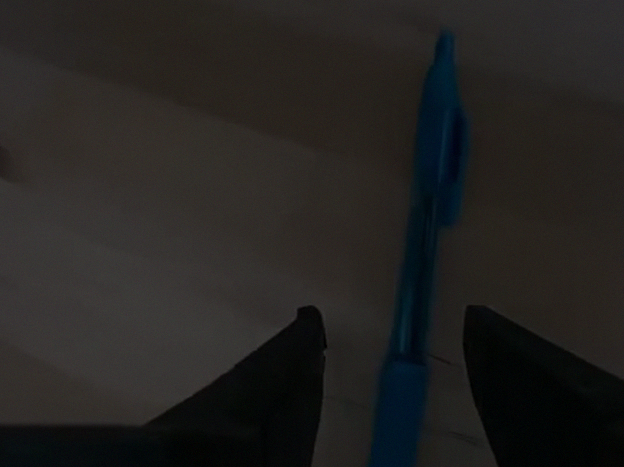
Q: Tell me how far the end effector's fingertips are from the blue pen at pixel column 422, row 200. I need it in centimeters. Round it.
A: 4 centimeters
